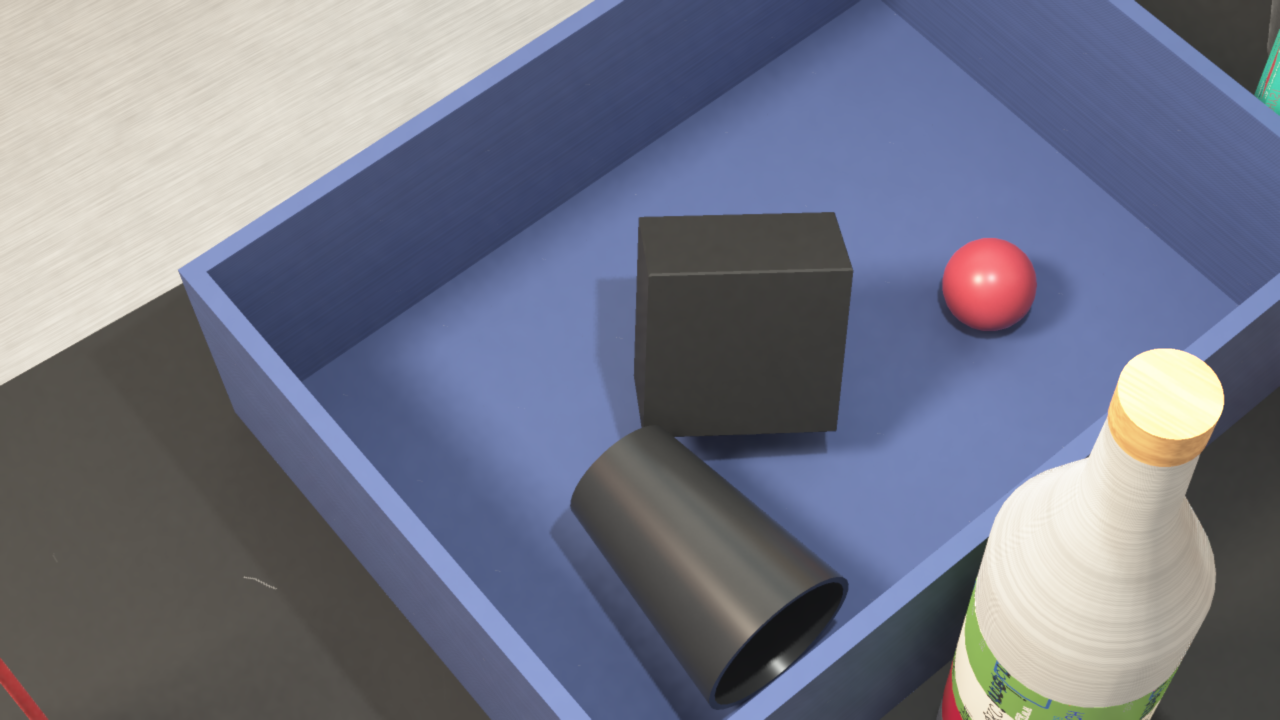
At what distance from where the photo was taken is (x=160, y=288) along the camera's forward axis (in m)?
1.82

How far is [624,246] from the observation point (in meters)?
0.97

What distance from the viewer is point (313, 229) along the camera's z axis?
85.6 cm

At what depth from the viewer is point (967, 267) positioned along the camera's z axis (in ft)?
2.99

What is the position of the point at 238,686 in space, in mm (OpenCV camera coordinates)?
(-172, 139, 861)

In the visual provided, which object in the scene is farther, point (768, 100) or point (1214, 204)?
point (768, 100)

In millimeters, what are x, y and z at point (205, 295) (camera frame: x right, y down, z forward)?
(-177, -26, 820)

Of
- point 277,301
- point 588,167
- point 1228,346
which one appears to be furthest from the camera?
point 588,167

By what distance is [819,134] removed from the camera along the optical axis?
39.34 inches

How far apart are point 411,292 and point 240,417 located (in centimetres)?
9.8

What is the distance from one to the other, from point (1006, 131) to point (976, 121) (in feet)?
0.05

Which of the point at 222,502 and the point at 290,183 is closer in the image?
the point at 222,502

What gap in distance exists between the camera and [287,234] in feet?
2.78

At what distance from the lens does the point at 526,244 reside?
3.182ft

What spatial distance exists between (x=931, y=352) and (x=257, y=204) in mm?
1065

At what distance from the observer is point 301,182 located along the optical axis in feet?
6.17

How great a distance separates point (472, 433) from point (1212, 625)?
1.102ft
